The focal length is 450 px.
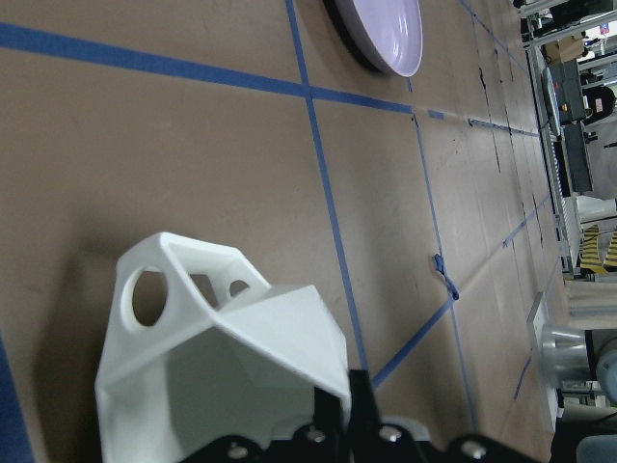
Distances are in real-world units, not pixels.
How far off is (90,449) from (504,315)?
0.762 metres

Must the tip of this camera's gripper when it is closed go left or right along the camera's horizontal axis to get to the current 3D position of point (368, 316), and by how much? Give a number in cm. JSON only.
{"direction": "right", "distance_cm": 3.5}

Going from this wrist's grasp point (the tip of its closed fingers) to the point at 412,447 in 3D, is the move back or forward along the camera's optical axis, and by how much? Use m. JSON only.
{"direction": "back", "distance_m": 0.052}

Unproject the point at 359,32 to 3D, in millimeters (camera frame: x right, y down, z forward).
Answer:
(40, -172, 385)

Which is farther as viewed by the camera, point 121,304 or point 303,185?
point 303,185

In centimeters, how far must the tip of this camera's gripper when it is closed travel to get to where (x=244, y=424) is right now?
4.9

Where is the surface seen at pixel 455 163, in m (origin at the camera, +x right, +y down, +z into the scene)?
(0.213, -0.100, 0.664)

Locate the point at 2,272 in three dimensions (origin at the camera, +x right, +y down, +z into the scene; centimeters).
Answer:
(-10.7, 1.4, 15.3)

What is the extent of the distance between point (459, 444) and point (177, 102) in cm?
20.0

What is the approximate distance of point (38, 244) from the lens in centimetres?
16.4

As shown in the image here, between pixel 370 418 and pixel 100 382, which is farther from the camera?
pixel 100 382

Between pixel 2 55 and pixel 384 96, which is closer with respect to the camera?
pixel 2 55

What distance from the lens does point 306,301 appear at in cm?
17.9

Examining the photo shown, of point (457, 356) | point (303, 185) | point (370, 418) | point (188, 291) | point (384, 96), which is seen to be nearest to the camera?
point (370, 418)

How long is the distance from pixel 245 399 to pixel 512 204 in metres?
0.981

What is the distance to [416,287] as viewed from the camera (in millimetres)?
470

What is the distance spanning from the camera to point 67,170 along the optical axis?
0.582 ft

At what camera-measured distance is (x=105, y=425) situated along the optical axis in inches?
5.99

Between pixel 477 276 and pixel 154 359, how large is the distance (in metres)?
0.614

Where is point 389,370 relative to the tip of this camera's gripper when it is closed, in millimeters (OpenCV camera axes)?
(56, 64, 229)

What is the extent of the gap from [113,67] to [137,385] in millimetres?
139

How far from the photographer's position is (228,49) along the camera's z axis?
0.270 m

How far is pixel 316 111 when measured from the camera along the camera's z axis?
347mm

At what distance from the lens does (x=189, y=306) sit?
143 mm

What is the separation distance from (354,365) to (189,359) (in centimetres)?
19.0

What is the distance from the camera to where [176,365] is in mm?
175

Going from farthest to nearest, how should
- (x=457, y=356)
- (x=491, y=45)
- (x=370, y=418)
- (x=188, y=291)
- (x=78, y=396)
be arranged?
(x=491, y=45) > (x=457, y=356) > (x=78, y=396) > (x=188, y=291) > (x=370, y=418)
